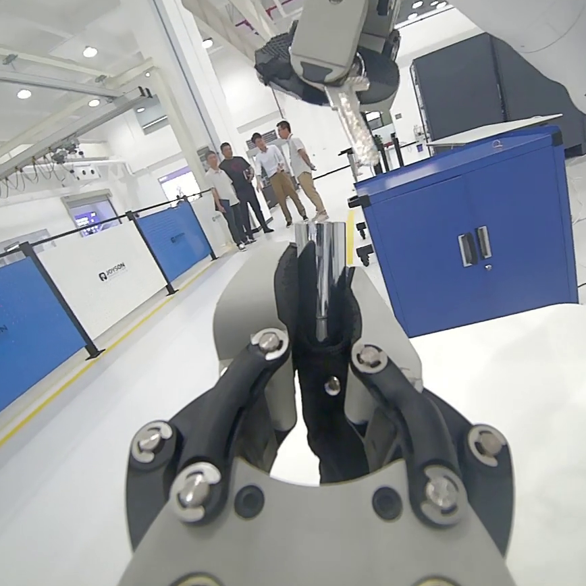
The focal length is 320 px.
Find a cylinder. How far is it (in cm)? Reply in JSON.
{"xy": [327, 235], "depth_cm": 12.1}
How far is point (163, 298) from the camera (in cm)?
425.6
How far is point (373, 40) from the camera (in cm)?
13.1
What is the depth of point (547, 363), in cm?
42.7
